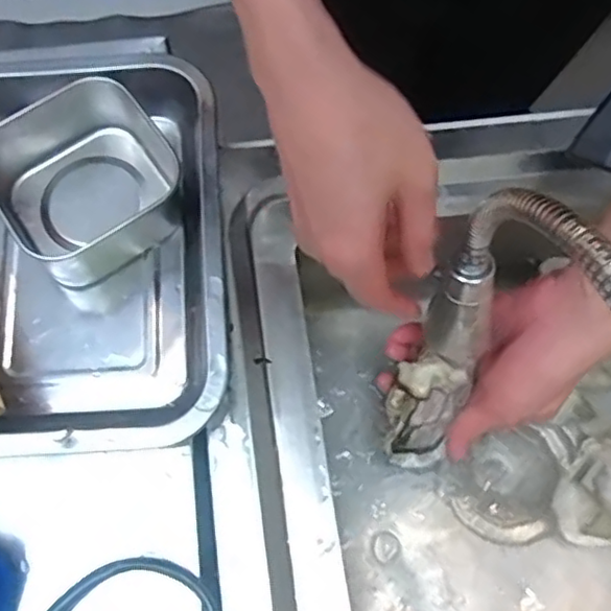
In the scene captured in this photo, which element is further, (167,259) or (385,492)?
(385,492)

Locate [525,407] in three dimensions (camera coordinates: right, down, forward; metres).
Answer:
(0.141, 0.064, 0.458)

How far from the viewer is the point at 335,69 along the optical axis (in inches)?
11.98

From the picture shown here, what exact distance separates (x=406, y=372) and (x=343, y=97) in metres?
0.24

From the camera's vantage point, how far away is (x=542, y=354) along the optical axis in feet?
1.50

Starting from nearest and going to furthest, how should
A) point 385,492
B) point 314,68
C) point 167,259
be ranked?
point 314,68, point 167,259, point 385,492

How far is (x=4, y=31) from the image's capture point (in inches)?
53.97

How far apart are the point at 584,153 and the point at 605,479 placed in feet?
0.85

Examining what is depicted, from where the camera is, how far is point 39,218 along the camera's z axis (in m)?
0.41

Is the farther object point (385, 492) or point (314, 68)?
point (385, 492)

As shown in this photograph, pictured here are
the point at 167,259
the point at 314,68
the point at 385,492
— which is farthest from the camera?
the point at 385,492

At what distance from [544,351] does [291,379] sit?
17.1 cm

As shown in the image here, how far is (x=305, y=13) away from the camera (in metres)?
0.30

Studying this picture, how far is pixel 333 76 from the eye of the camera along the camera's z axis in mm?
305

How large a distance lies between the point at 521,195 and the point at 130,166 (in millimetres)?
261

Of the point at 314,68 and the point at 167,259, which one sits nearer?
the point at 314,68

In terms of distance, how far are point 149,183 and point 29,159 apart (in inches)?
3.27

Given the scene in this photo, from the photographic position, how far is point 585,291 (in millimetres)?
449

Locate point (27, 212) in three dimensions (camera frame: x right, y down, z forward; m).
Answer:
(-0.187, -0.063, 0.413)

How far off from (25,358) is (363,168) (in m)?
0.23

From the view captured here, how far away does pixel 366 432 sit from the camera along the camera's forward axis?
512 millimetres

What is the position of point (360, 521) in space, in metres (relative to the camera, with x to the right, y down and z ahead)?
(0.036, 0.154, 0.495)

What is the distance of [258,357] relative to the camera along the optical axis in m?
0.41
